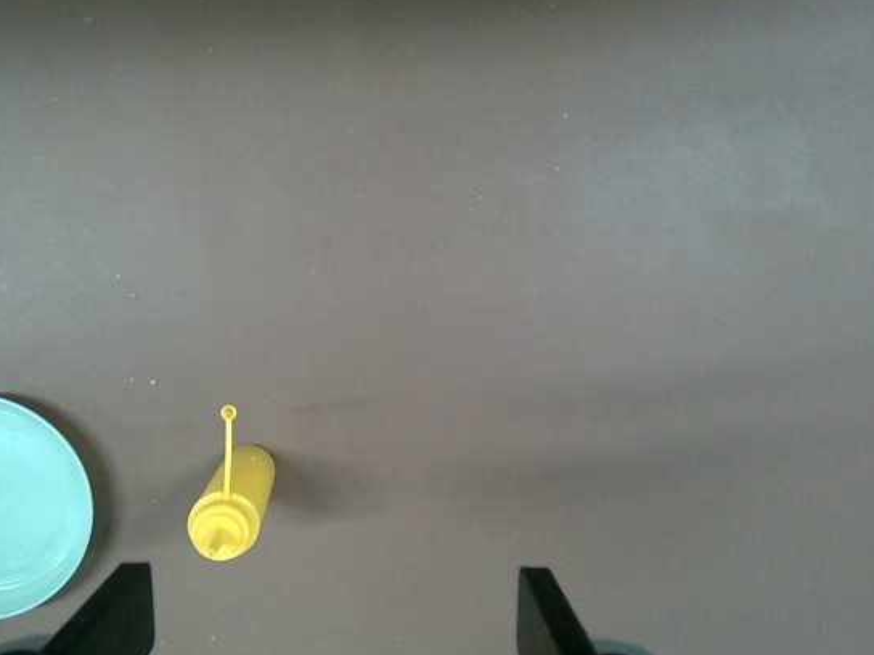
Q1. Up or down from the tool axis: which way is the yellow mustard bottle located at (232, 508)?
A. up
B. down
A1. B

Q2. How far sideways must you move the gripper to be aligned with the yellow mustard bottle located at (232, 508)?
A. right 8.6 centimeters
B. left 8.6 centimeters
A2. B

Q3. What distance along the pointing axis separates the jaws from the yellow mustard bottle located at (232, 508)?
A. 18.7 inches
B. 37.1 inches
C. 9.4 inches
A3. C

